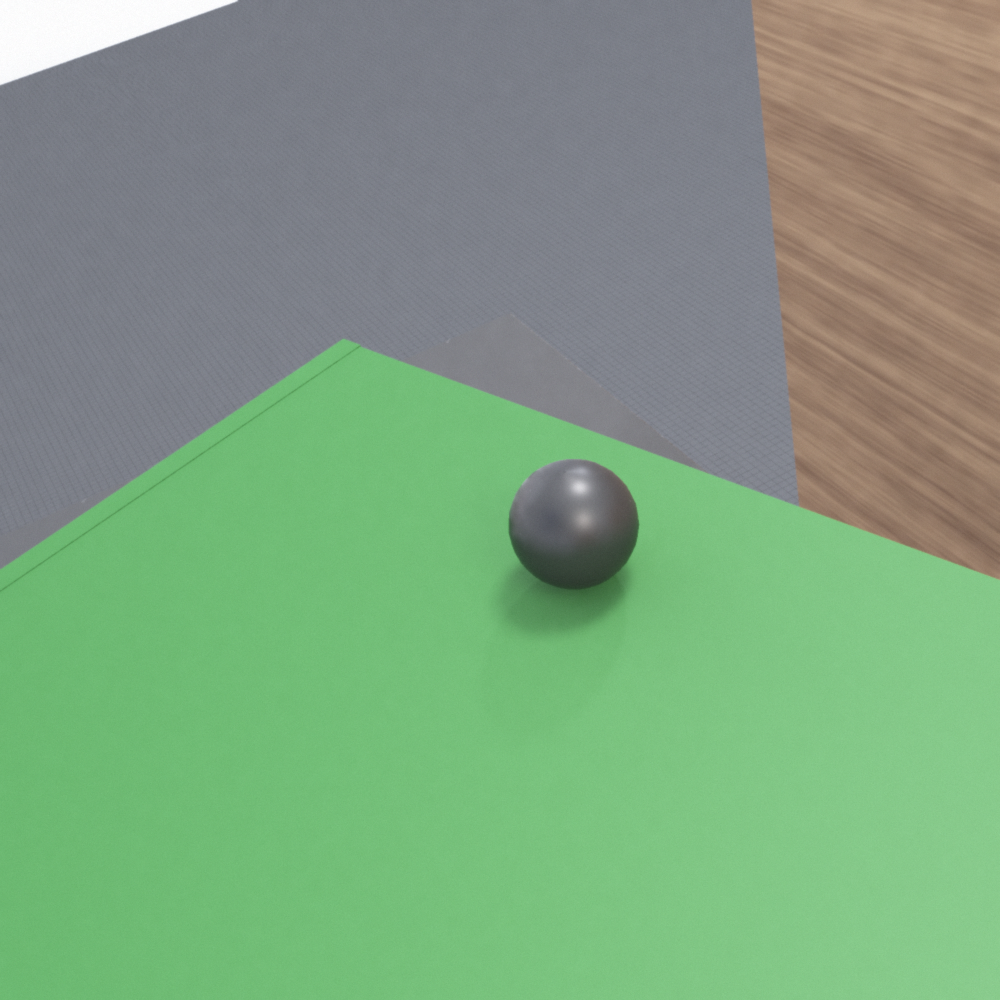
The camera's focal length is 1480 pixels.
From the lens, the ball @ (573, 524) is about 17.0 in away.
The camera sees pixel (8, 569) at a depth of 20.7 in.
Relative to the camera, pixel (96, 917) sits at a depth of 15.4 in.
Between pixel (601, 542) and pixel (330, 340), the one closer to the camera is pixel (601, 542).
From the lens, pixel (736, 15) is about 146.5 in away.
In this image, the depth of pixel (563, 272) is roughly 112.0 in.
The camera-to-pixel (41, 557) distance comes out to 20.8 in.
